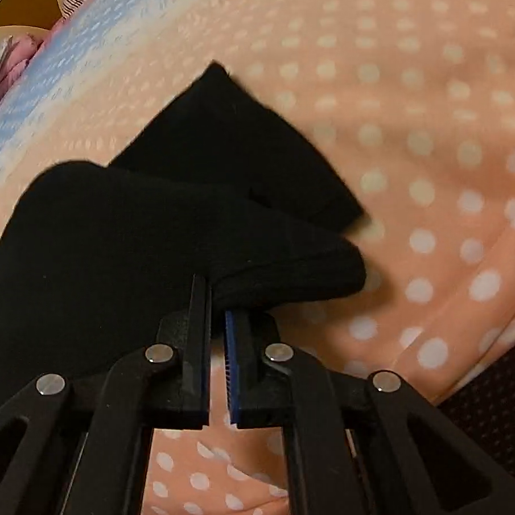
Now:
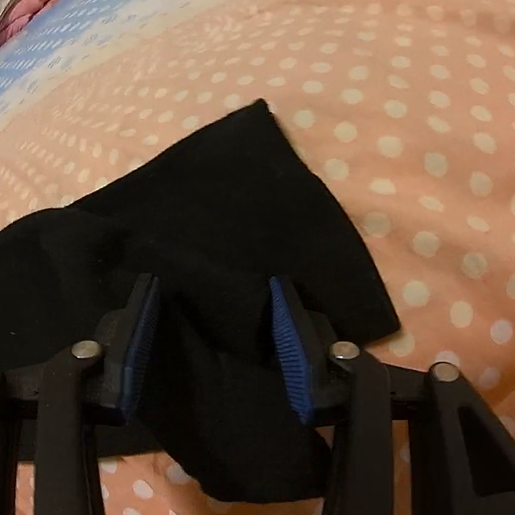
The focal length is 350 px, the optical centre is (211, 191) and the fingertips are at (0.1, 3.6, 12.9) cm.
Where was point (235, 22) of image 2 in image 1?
[201, 16]
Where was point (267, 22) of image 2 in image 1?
[226, 8]
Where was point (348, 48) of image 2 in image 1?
[287, 8]
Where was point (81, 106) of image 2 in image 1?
[84, 118]
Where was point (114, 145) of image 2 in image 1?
[112, 134]
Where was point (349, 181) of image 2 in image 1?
[297, 106]
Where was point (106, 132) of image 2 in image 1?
[105, 128]
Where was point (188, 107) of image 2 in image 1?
[166, 89]
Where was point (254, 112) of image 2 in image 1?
[210, 74]
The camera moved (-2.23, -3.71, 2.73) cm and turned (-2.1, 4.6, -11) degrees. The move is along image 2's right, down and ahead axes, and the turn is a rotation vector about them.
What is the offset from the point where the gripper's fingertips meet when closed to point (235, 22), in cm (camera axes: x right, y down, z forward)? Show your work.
Match in image 1: (201, 16)
Lens distortion: significant, but it mostly cancels in the depth
Without the rotation = (201, 16) rotated by (2.1, -4.6, 11) degrees = (208, -2)
Parallax in x = 208 - 235 = -27 px
Pixels from centre = 208 - 211 = -3 px
Depth = (focal length * move right - pixels from centre * move ahead) / parallax = (350 * (-2.23) - (-3) * 2.73) / (-27) = (-780.5 - (-8.19)) / (-27) = -772.31 / (-27) = 28.6 cm
Right of the camera ~ 2.2 cm
Down from the camera ~ -15.1 cm
Offset = (right, down, depth) - fingertips = (2.2, -15.1, 28.6) - (0.1, 3.6, 12.9) = (2.1, -18.7, 15.7) cm
Between the fingers? no
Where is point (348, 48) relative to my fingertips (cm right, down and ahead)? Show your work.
Match in image 1: (287, 8)
Lens distortion: significant, but it mostly cancels in the depth
Without the rotation = (287, 8) rotated by (2.1, -4.6, 11) degrees = (294, 10)
Parallax in x = 294 - 348 = -54 px
Pixels from centre = 294 - 211 = 83 px
Depth = (focal length * move right - pixels from centre * move ahead) / parallax = (350 * (-2.23) - 83 * 2.73) / (-54) = (-780.5 - 226.59) / (-54) = -1007.09 / (-54) = 18.6 cm
Right of the camera ~ 8.3 cm
Down from the camera ~ -8.6 cm
Offset = (right, down, depth) - fingertips = (8.3, -8.6, 18.6) - (0.1, 3.6, 12.9) = (8.2, -12.2, 5.7) cm
Between the fingers? no
